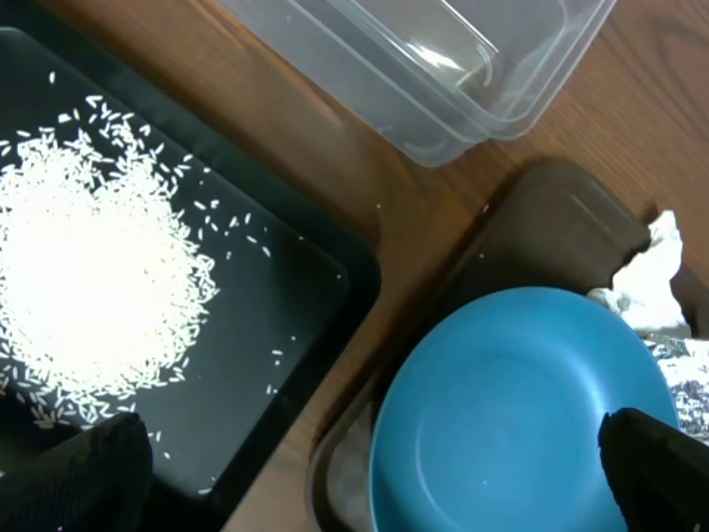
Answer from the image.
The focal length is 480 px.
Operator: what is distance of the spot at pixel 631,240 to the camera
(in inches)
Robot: Around 13.6 in.
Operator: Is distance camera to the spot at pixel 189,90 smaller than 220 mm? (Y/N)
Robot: N
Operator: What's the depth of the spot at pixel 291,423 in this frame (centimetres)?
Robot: Somewhere near 27.0 cm.
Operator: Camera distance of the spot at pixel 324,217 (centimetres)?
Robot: Roughly 28.6 cm from the viewpoint.
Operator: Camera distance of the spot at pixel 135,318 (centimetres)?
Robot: I'd estimate 27.0 cm.
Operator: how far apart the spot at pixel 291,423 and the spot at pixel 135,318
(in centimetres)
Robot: Looks like 10.5 cm.
